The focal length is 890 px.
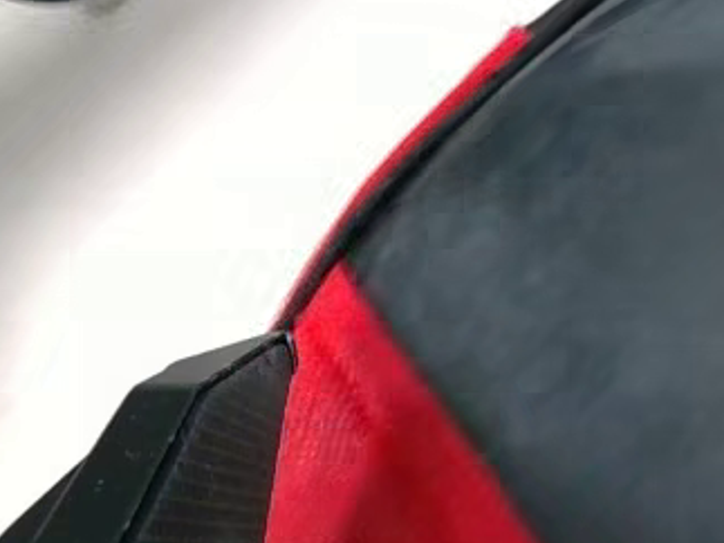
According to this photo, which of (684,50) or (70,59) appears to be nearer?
(684,50)

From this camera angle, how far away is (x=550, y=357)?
11.7cm

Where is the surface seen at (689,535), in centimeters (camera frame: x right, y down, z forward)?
(3.8, 3.1, 9.9)

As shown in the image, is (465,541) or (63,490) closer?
(63,490)

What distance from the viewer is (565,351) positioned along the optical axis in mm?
117

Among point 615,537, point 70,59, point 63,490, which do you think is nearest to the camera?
point 63,490

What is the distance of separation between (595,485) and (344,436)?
3.4cm

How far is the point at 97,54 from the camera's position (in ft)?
0.77

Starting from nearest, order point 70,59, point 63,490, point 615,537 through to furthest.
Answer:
point 63,490, point 615,537, point 70,59

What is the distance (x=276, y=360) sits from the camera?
3.97 inches

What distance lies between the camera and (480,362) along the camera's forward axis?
0.12 metres

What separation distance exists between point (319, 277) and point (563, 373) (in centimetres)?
4.2

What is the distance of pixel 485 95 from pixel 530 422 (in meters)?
0.06

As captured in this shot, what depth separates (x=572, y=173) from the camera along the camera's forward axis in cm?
13.0

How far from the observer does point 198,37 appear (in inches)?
8.84

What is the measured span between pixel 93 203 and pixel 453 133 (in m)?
0.10

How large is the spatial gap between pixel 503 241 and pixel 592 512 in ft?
0.14

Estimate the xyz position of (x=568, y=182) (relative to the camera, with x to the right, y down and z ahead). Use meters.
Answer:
(0.031, -0.013, 0.129)

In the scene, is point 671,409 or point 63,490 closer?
point 63,490

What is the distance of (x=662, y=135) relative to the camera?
5.03 inches

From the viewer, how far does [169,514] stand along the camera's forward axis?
71 millimetres

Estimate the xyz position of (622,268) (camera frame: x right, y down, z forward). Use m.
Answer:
(0.036, 0.000, 0.120)
